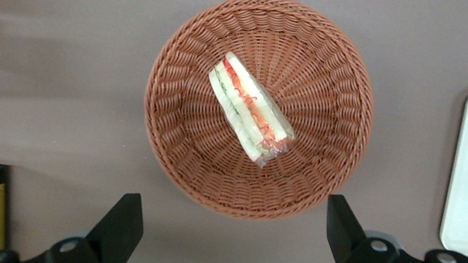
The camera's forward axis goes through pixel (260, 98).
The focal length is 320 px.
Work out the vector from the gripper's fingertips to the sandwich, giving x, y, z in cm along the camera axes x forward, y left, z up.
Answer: [18.9, -0.2, 3.8]
